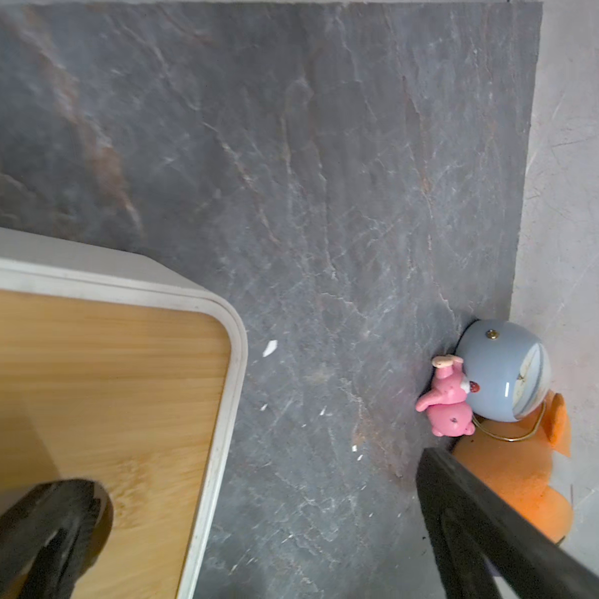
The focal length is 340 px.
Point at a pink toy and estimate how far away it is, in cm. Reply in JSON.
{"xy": [445, 404], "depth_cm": 29.4}
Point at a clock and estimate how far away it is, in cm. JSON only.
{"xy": [504, 354], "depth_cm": 29.3}
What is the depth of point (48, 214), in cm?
11.4
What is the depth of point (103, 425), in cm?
7.8
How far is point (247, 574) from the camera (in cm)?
21.4
